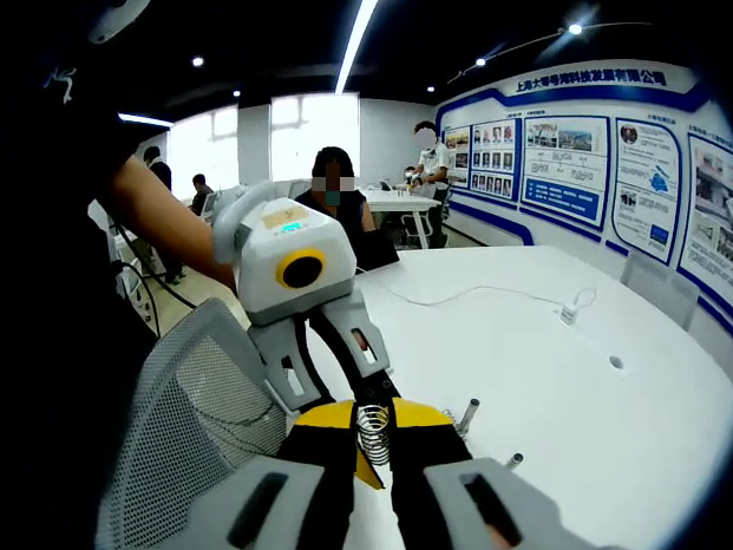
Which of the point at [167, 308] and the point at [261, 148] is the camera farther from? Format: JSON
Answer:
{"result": "point at [261, 148]"}
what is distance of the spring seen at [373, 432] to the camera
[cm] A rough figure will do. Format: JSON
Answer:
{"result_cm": 10}
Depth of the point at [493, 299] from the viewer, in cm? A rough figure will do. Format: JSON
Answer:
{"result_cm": 54}
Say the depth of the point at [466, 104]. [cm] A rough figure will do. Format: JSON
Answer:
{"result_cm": 300}
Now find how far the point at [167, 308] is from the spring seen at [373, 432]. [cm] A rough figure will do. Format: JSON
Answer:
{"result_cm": 277}
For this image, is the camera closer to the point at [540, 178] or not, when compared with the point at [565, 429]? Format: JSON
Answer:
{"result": false}
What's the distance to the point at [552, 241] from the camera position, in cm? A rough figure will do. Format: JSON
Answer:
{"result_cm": 206}
